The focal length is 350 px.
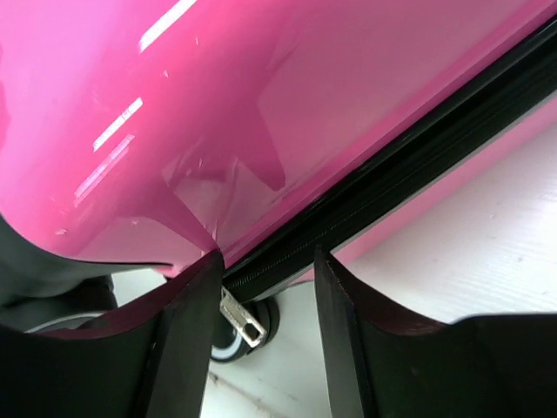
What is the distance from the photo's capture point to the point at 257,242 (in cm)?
15.9

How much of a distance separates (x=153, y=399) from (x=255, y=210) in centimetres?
7.9

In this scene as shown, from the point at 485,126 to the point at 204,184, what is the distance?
109mm

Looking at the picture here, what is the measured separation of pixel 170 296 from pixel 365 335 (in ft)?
0.178

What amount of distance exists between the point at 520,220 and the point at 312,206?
146 millimetres

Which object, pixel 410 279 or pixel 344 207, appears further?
pixel 410 279

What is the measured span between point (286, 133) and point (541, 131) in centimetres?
18.8

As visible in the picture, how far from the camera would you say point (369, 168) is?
0.141 m

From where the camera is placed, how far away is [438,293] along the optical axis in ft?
0.747

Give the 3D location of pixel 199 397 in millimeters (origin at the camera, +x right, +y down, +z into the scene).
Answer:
(-25, 57, 105)

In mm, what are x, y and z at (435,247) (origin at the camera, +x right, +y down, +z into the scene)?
(106, 25, 233)

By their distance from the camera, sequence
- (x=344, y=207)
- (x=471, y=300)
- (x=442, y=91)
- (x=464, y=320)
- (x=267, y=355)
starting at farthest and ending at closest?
(x=267, y=355) → (x=471, y=300) → (x=344, y=207) → (x=442, y=91) → (x=464, y=320)

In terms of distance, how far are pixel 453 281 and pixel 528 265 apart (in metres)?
0.043

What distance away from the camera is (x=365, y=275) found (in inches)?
10.05

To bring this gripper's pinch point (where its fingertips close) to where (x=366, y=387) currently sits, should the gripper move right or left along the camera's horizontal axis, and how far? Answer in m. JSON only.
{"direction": "right", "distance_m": 0.021}

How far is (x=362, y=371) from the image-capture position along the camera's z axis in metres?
0.062

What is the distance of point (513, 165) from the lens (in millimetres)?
216

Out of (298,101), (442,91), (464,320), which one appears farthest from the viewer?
(442,91)

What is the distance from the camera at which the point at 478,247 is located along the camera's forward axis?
219mm

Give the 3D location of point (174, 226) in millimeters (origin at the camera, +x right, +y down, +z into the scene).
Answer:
(-38, 5, 123)

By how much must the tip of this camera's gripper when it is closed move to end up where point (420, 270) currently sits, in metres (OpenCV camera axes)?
(0.102, 0.021, 0.086)

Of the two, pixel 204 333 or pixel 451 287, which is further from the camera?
pixel 451 287

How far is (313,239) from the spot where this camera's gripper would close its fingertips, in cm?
2.2

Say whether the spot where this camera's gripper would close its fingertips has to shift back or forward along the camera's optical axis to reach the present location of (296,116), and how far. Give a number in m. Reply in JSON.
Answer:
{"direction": "back", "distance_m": 0.043}

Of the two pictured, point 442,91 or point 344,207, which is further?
point 344,207

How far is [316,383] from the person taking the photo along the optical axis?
10.33 inches

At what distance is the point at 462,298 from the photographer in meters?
0.220
